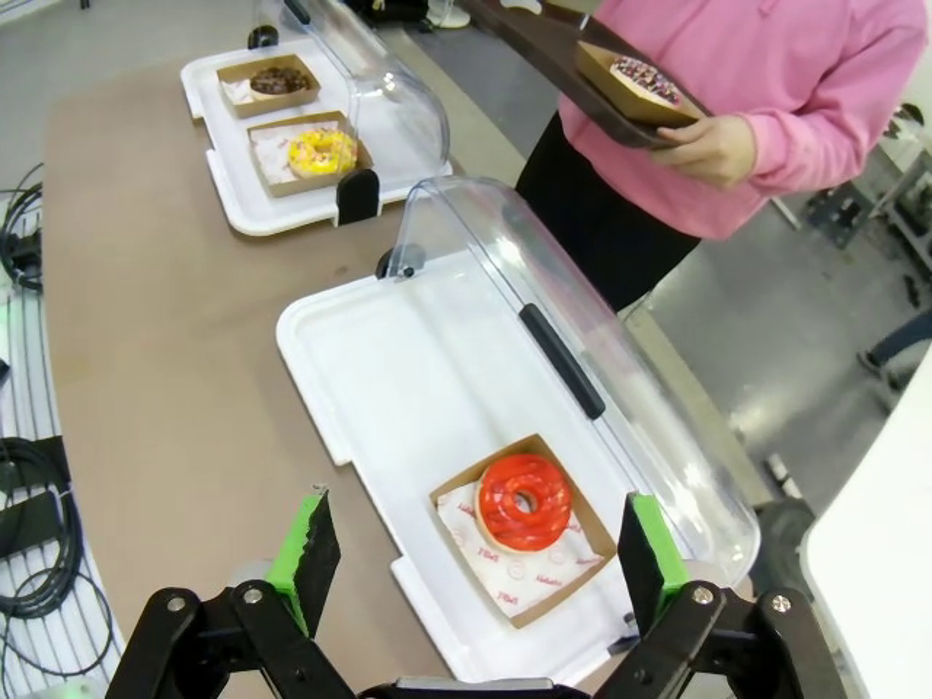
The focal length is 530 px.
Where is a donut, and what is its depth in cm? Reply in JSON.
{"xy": [522, 479], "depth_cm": 47.2}
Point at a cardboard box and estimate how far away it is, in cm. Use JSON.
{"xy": [600, 539], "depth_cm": 47.5}
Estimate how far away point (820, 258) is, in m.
2.634
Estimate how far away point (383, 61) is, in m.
0.525
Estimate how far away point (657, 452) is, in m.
0.355
